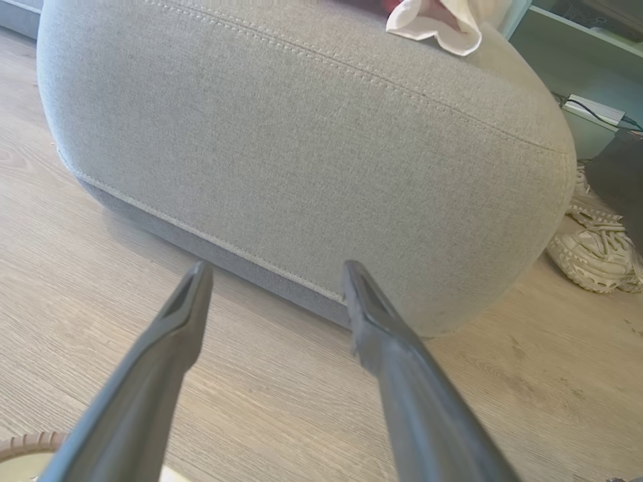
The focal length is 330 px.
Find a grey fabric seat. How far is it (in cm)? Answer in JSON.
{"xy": [305, 144], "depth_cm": 29.1}
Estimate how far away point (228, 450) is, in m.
0.350
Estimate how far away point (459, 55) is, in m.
0.276
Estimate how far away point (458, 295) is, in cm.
32.8
